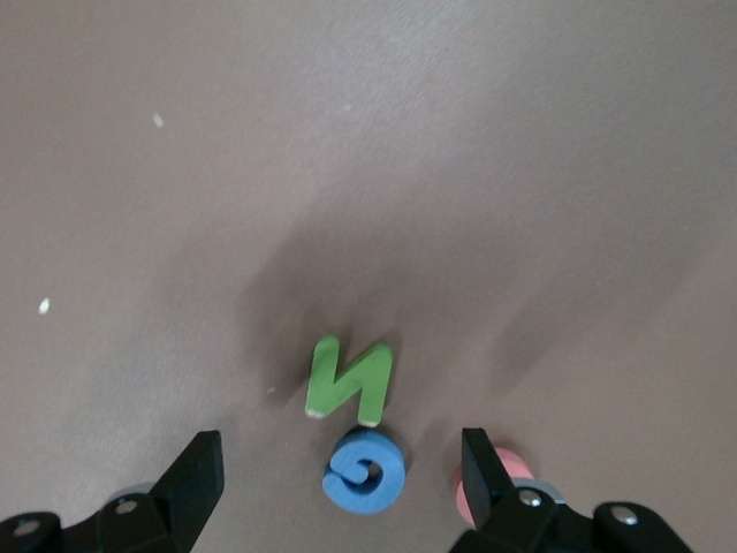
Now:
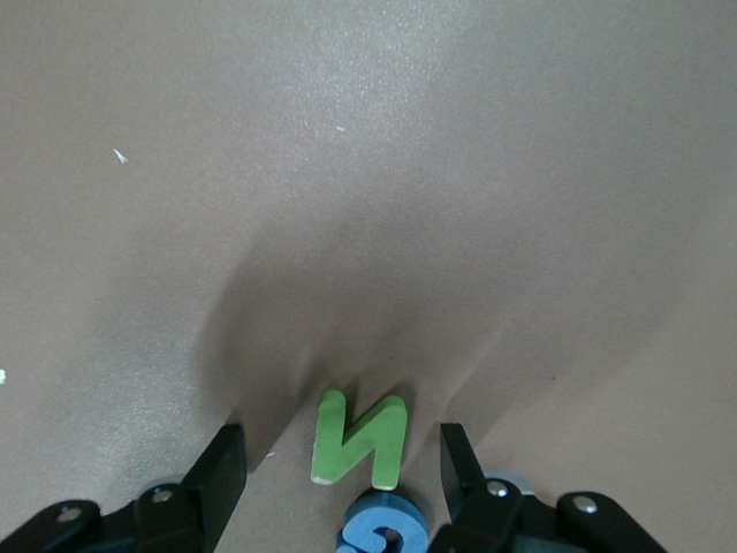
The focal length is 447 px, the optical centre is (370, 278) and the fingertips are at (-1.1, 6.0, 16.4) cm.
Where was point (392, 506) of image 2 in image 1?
[375, 441]
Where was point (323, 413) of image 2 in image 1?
[318, 354]
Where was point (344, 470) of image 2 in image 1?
[335, 405]
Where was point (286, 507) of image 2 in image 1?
[281, 438]
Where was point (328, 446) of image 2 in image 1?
[321, 383]
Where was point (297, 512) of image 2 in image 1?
[291, 442]
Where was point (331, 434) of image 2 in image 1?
[324, 373]
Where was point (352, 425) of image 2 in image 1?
[344, 367]
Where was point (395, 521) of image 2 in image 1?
[377, 455]
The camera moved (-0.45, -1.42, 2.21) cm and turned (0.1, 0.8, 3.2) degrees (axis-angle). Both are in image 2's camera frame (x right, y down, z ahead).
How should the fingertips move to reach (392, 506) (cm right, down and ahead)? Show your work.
Same point in image 1: (375, 441)
Lens distortion: small
With the camera's turn undone = (375, 441) rotated by (-0.1, -0.8, -3.2) degrees = (378, 441)
Shift in y = 441 - 506 = -65 px
Pixels from centre = 441 - 278 = 163 px
Depth = (focal length × move down - pixels from centre × move ahead) / shift = (447 × (-1.42) - 163 × 2.21) / (-65) = (-634.74 - 360.23) / (-65) = -994.97 / (-65) = 15.3 cm
Right of the camera = (x - centre x) × depth / focal length = (392 - 370) × 15.3 / 447 = 0.8 cm
Down from the camera = (y - centre y) × depth / focal length = (506 - 278) × 15.3 / 447 = 7.8 cm
Offset = (right, down, depth) - fingertips = (0.8, 7.8, 15.3) - (-1.1, 6.0, 16.4) = (1.9, 1.8, -1.1) cm
If I closed now, would that point be between the fingertips? maybe
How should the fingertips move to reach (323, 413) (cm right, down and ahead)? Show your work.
Same point in image 1: (318, 354)
Lens distortion: small
With the camera's turn undone = (318, 354) rotated by (-0.1, -0.8, -3.2) degrees = (316, 358)
Shift in y = 358 - 413 = -55 px
Pixels from centre = 358 - 278 = 80 px
Depth = (focal length × move down - pixels from centre × move ahead) / shift = (447 × (-1.42) - 80 × 2.21) / (-55) = (-634.74 - 176.8) / (-55) = -811.54 / (-55) = 14.8 cm
Right of the camera = (x - centre x) × depth / focal length = (323 - 370) × 14.8 / 447 = -1.6 cm
Down from the camera = (y - centre y) × depth / focal length = (413 - 278) × 14.8 / 447 = 4.5 cm
Offset = (right, down, depth) - fingertips = (-1.6, 4.5, 14.8) - (-1.1, 6.0, 16.4) = (-0.5, -1.5, -1.6) cm
If I closed now, would that point be between the fingertips? maybe
